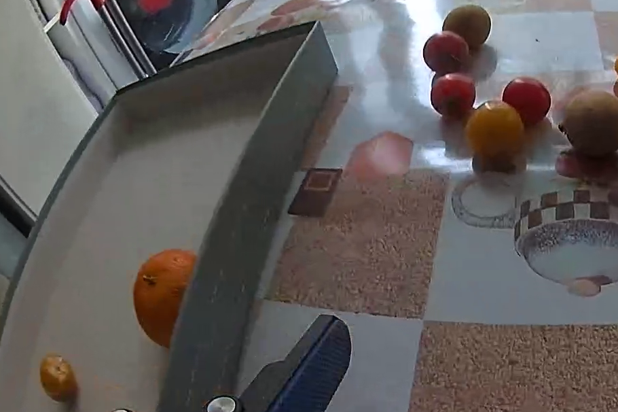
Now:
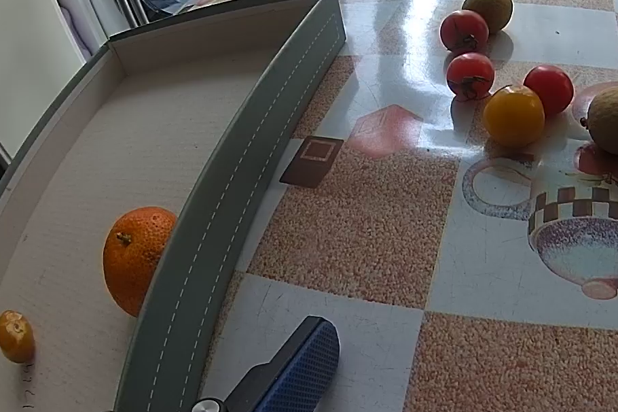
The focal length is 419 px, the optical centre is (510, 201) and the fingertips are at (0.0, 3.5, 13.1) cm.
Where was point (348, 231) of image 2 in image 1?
[351, 253]
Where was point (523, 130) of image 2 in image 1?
[503, 143]
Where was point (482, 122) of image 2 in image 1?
[467, 139]
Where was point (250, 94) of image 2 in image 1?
[252, 135]
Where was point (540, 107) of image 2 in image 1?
[518, 119]
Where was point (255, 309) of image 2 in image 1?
[274, 331]
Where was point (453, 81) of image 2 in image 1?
[438, 102]
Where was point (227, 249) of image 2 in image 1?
[245, 280]
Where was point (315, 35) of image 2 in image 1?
[307, 72]
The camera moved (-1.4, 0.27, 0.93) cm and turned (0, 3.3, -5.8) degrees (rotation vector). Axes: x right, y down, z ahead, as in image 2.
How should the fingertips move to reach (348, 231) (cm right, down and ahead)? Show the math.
Same point in image 1: (351, 253)
Lens distortion: small
Without the rotation = (351, 253) rotated by (0, -3.3, 5.8) degrees = (318, 236)
Disparity in x = 318 - 348 = -30 px
Pixels from centre = 318 - 510 = -192 px
Depth = (focal length * move right - pixels from centre * move ahead) / disparity = (419 * (-1.4) - (-192) * 0.93) / (-30) = (-586.6 - (-178.56)) / (-30) = -408.04 / (-30) = 13.6 cm
Right of the camera: about -5.6 cm
Down from the camera: about 1.0 cm
Offset = (right, down, depth) - fingertips = (-5.6, 1.0, 13.6) - (0.0, 3.5, 13.1) = (-5.6, -2.5, 0.5) cm
Would closing now pinch that exact spot? no
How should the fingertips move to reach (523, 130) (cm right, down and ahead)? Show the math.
Same point in image 1: (503, 143)
Lens distortion: small
Without the rotation = (503, 143) rotated by (0, -3.3, 5.8) degrees = (485, 141)
Disparity in x = 485 - 523 = -38 px
Pixels from centre = 485 - 510 = -25 px
Depth = (focal length * move right - pixels from centre * move ahead) / disparity = (419 * (-1.4) - (-25) * 0.93) / (-38) = (-586.6 - (-23.25)) / (-38) = -563.35 / (-38) = 14.8 cm
Right of the camera = (x - centre x) * depth / focal length = (523 - 510) * 14.8 / 419 = 0.5 cm
Down from the camera = (y - centre y) * depth / focal length = (130 - 201) * 14.8 / 419 = -2.5 cm
Offset = (right, down, depth) - fingertips = (0.5, -2.5, 14.8) - (0.0, 3.5, 13.1) = (0.5, -6.0, 1.7) cm
Would closing now pinch that exact spot? no
